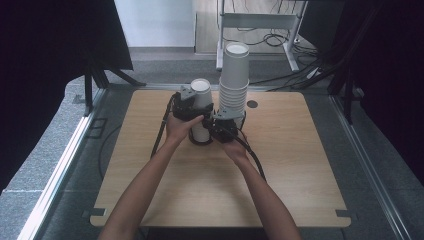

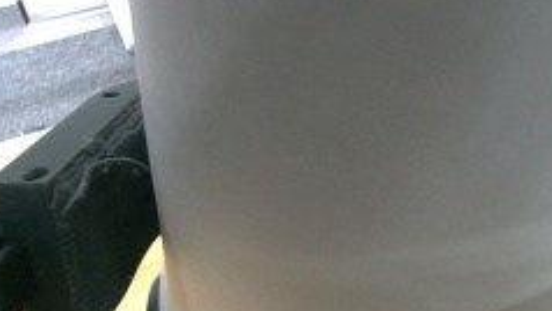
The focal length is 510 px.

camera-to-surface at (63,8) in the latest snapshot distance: 1660 millimeters.
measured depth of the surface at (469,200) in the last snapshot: 52 millimeters.
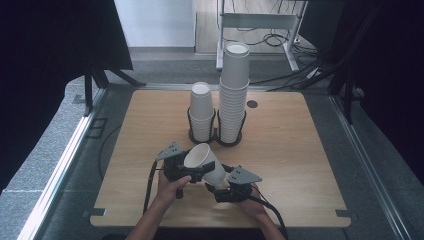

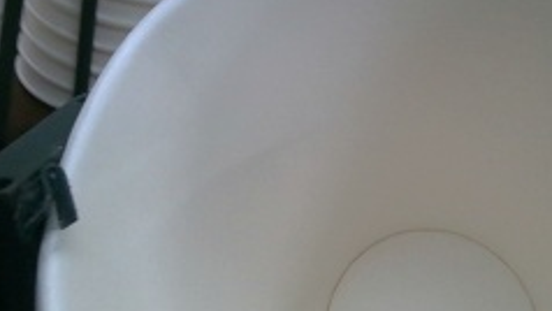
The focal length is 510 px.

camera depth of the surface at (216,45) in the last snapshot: 91 millimeters.
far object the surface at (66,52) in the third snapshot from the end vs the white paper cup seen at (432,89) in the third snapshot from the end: The surface at (66,52) in the third snapshot from the end.
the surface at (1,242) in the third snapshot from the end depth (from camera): 74 millimeters.
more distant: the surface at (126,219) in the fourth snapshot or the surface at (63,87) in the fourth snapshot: The surface at (63,87) in the fourth snapshot.
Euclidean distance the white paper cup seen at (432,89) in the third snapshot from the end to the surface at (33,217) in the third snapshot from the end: 55 millimeters.
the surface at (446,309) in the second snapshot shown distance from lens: 62 millimeters.
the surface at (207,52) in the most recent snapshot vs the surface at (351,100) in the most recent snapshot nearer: The surface at (207,52) in the most recent snapshot.
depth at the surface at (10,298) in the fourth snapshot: 70 millimeters.
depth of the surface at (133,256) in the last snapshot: 83 millimeters.
